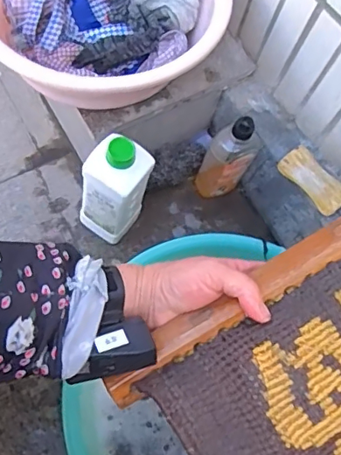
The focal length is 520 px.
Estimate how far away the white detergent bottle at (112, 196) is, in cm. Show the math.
Opposite edges: (127, 137), (97, 236)
True span ≈ 15.7 cm
Apparent span = √((127 - 97)² + (236 - 137)²) = 103 px
Depth = focal length · true span / apparent span = 520 · 15.7 / 103 = 79.3 cm
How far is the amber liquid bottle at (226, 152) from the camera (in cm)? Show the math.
Opposite edges: (252, 119), (202, 197)
True span ≈ 15.3 cm
Apparent span = √((252 - 202)² + (197 - 119)²) = 93 px
Depth = focal length · true span / apparent span = 520 · 15.3 / 93 = 85.5 cm
